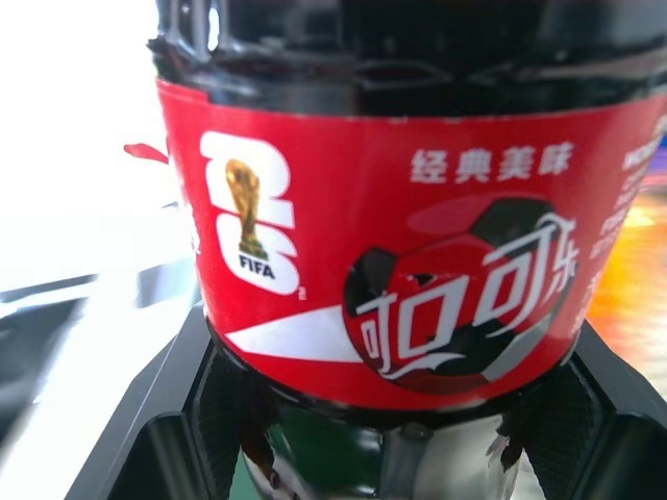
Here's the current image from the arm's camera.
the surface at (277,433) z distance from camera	6.4 centimetres
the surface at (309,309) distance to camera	5.2 centimetres
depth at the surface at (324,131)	4.2 centimetres
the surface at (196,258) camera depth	6.0 centimetres
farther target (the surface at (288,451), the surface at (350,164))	the surface at (288,451)
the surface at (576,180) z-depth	4.7 centimetres
